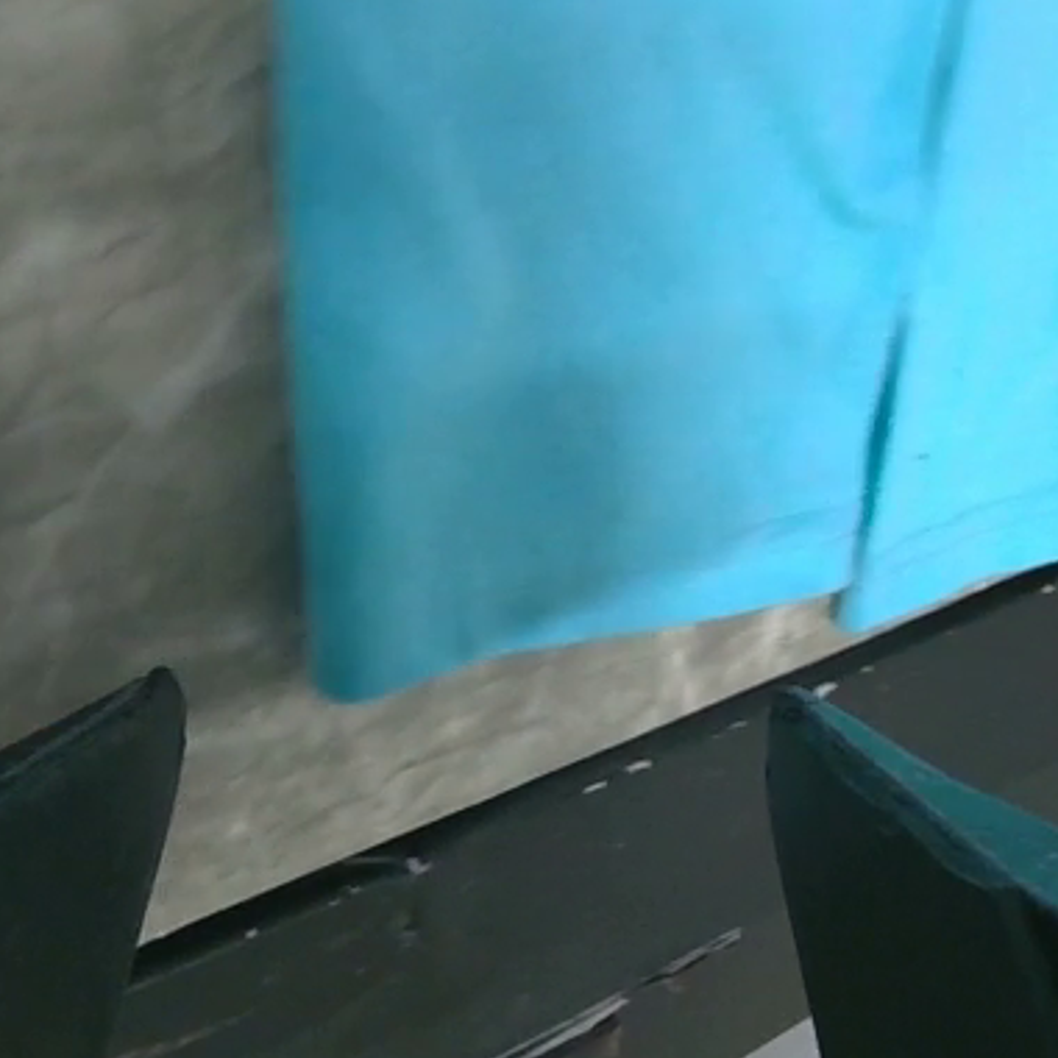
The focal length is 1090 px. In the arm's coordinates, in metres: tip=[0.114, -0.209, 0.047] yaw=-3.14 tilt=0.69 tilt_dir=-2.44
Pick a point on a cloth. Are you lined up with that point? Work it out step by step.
Cloth: at (744, 243)
Spot straight below the gripper: (393, 633)
Error right in the picture ≈ 0.071 m
Error up in the picture ≈ 0.052 m
Picture right, in the arm's axes = (cos(yaw), sin(yaw)) = (cos(-3.14), sin(-3.14)) = (-1.000, -0.002)
Picture up, in the arm's axes = (-sin(yaw), cos(yaw)) = (0.002, -1.000)
Move = error right · picture right + error up · picture up = 0.071 · (-1.000, -0.002) + 0.052 · (0.002, -1.000) = (-0.071, -0.052) m
Target = tip + move = (0.114, -0.209) + (-0.071, -0.052) = (0.043, -0.261) m
Distance to move = √((-0.071)² + (-0.052)²) = 0.088 m
Lined up (within 0.02 m)? 0.088 ≥ 0.02, so no
